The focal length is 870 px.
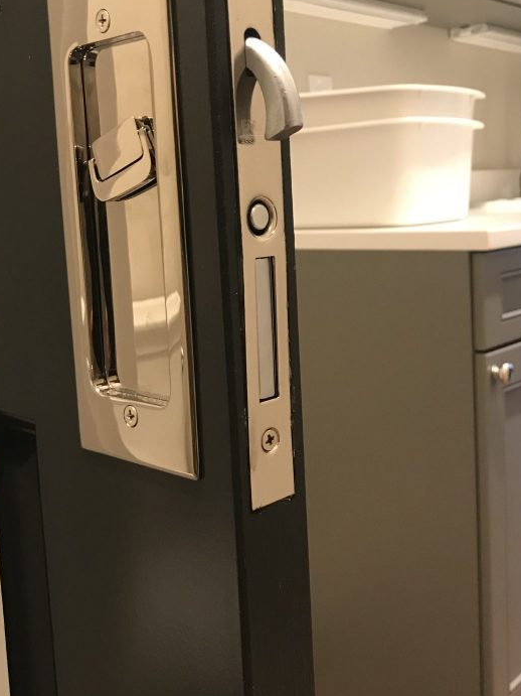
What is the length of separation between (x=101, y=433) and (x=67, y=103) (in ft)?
0.53

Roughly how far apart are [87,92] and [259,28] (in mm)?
96

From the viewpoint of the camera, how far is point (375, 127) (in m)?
1.42

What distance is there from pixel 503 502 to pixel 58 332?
1056 millimetres

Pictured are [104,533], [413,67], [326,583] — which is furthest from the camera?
[413,67]

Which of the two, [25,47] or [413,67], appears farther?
[413,67]

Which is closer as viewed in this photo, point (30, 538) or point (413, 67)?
point (30, 538)

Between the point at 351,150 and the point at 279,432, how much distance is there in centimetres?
115

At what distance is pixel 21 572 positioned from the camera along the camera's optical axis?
1.71 feet

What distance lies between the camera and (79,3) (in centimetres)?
39

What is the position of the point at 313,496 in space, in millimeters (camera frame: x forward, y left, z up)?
(1553, -94, -261)

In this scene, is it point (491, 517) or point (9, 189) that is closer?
point (9, 189)

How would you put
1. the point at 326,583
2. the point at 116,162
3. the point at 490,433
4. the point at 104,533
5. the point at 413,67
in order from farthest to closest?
the point at 413,67
the point at 326,583
the point at 490,433
the point at 104,533
the point at 116,162

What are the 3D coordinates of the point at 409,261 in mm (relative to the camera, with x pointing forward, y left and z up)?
(1334, -232, 134)

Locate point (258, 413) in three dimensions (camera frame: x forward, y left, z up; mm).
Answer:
(373, 1, -28)

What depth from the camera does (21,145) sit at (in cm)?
45

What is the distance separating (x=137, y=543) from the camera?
0.43 meters

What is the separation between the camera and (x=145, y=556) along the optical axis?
43cm

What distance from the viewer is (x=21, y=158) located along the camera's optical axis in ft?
1.48

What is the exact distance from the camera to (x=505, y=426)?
135 cm

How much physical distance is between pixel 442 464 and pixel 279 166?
106 cm

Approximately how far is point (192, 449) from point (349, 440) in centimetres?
112

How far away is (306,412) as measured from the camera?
1.54 metres
